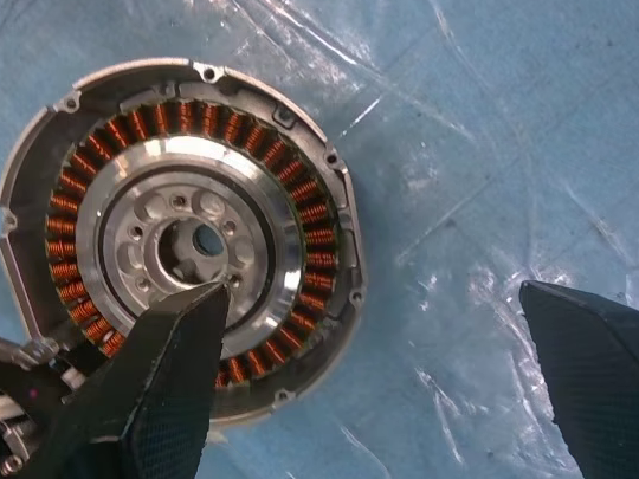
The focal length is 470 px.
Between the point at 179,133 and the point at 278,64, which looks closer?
the point at 179,133

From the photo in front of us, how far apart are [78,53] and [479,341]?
0.509 ft

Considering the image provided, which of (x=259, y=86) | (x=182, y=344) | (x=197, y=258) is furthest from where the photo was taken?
(x=197, y=258)

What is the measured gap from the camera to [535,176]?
142mm

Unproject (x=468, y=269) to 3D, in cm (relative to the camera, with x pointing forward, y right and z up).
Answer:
(14.9, 4.8, -1.0)

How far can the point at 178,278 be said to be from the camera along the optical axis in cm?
12.7

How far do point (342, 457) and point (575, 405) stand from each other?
11.0 centimetres

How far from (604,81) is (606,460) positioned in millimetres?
110

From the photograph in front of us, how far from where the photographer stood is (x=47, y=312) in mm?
124

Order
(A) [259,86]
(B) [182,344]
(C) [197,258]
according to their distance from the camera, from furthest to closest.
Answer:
(C) [197,258]
(A) [259,86]
(B) [182,344]

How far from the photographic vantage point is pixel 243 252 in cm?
12.3

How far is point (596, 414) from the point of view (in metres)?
0.07

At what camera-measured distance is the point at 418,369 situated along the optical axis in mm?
160

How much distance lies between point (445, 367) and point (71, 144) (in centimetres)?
13.3

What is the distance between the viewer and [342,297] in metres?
0.12

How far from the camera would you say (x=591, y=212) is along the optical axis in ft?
0.47

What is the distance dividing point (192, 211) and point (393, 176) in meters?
0.06

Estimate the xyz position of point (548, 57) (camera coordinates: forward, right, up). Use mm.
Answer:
(134, 66, 53)

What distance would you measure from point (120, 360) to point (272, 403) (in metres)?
0.07

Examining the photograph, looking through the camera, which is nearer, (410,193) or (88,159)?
(88,159)

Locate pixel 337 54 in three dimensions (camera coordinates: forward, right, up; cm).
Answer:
(13.7, 0.6, 5.3)

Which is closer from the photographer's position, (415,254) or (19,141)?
(19,141)

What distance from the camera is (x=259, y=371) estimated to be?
0.428ft
